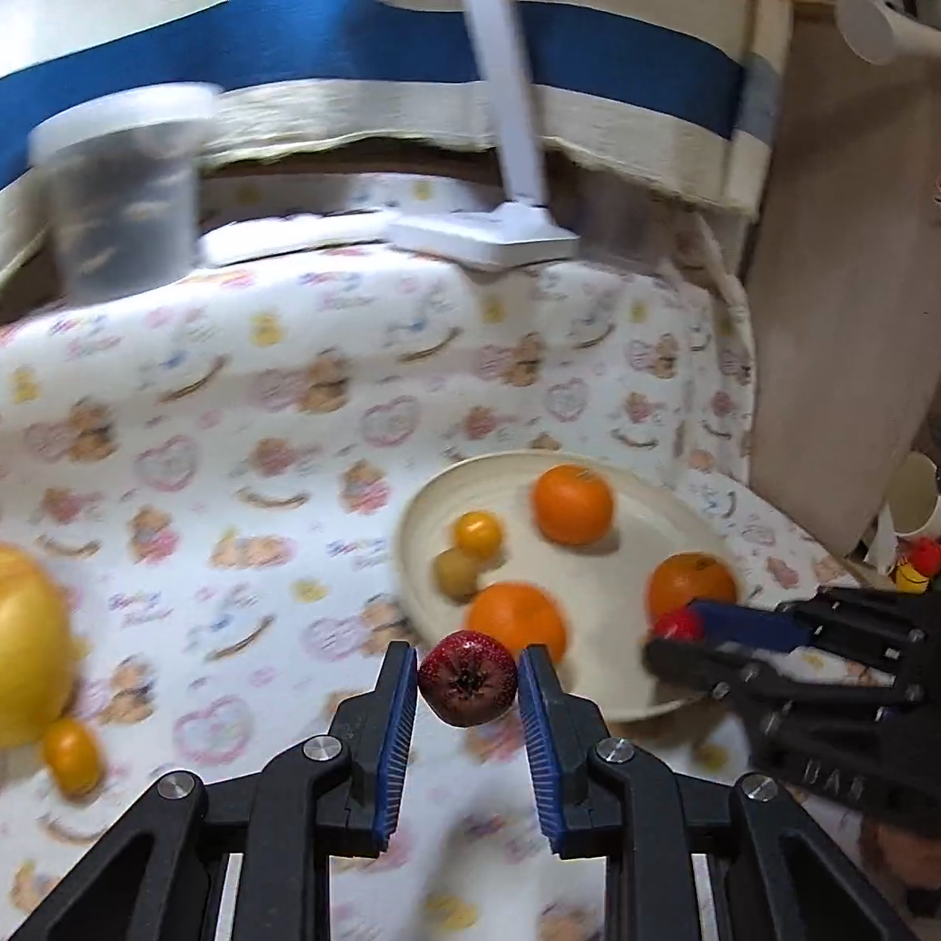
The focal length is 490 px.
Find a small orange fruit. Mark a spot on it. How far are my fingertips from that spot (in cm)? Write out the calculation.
Where the fingertips would meet: pixel (460, 658), depth ≈ 13.1 cm
Small orange fruit: pixel (519, 615), depth ≈ 19.1 cm
Forward = object depth − fingertip depth = 19.1 − 13.1 = 6.0 cm
Right of the fingertips ≈ 2.3 cm
Down from the fingertips ≈ -0.1 cm
Distance = √(forward² + right² + down²) = √(6.0² + 2.3² + (-0.1)²) = 6.4 cm
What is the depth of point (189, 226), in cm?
19.2
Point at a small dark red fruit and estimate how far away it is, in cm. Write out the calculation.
Position in the image: (466, 679)
Edges: (435, 713), (502, 646)
Size in pixels = √((502 − 435)² + (713 − 646)²) = 95 px
Physical size ≈ 2.5 cm
Depth = focal length × physical size / size in pixels = 490 × 2.5 / 95 = 12.9 cm
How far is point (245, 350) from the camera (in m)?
0.22
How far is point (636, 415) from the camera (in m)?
0.35
